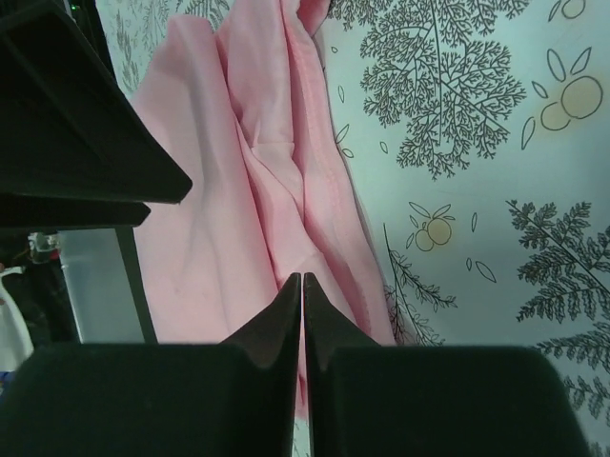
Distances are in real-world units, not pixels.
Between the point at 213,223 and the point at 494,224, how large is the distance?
13.7 cm

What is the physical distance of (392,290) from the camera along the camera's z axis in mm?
163

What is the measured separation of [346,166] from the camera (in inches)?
6.68

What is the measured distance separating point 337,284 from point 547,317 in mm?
85

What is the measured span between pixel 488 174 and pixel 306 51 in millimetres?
95

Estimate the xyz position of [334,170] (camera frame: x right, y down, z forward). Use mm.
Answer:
(13, -29, 174)

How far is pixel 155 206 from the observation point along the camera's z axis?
0.258 meters

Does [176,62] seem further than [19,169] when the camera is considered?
Yes

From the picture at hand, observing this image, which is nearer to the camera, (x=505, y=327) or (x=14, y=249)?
(x=505, y=327)

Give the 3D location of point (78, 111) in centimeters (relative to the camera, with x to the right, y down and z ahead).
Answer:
(-8.2, -4.4, 13.4)

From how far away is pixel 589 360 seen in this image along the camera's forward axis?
0.371 ft

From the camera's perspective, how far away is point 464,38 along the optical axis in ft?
0.405

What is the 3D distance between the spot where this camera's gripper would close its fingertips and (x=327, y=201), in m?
0.047

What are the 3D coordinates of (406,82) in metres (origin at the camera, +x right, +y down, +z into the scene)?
(0.038, -0.057, 0.141)

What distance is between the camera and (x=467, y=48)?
0.123 meters

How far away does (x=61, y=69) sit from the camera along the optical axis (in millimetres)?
134

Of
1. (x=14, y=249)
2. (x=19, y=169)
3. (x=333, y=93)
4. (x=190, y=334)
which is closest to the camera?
(x=19, y=169)

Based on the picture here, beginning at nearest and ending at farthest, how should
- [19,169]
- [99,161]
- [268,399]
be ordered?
1. [268,399]
2. [19,169]
3. [99,161]

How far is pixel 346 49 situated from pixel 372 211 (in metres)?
0.070

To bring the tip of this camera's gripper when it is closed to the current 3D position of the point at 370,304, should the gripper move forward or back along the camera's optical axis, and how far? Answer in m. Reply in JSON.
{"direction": "forward", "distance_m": 0.019}

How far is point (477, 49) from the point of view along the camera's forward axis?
0.121 meters

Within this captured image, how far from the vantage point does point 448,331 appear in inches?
5.76

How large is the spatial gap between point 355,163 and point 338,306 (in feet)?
0.211

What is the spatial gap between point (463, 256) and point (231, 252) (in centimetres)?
11.5

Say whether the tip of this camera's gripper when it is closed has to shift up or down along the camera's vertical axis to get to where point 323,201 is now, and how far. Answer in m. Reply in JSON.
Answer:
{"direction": "up", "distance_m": 0.034}

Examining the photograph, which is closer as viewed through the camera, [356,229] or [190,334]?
[356,229]

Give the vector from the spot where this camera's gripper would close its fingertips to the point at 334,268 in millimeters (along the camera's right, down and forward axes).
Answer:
(15, -2, 30)
